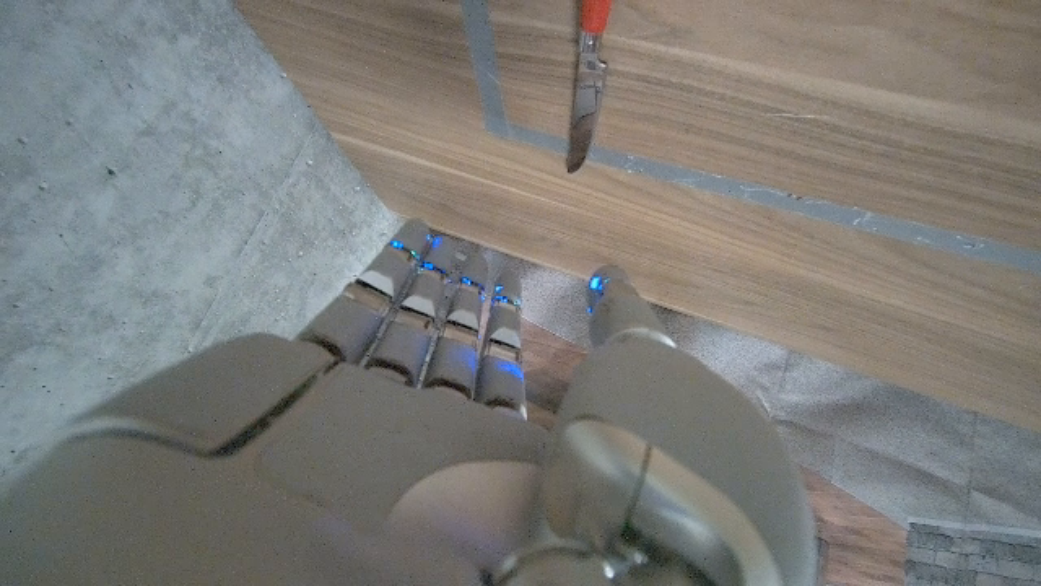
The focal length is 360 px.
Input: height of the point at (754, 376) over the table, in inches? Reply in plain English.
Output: It's 1.6in up.
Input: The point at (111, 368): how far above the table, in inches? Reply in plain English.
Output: Its height is 11.2in.
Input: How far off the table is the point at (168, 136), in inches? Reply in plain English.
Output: Its height is 4.4in.
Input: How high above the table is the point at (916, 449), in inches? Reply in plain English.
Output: It's 2.2in up.
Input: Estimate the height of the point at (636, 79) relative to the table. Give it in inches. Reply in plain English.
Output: It's 0.0in up.
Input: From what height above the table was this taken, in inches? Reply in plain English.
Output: It's 7.7in up.
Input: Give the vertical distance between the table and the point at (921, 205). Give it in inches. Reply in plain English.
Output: Its height is 0.0in.
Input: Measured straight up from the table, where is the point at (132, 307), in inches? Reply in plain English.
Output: Its height is 9.3in.
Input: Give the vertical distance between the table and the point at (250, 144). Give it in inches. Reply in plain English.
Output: It's 2.8in up.
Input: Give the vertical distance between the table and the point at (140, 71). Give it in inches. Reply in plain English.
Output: Its height is 3.4in.
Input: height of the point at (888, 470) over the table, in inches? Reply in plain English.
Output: Its height is 3.6in.
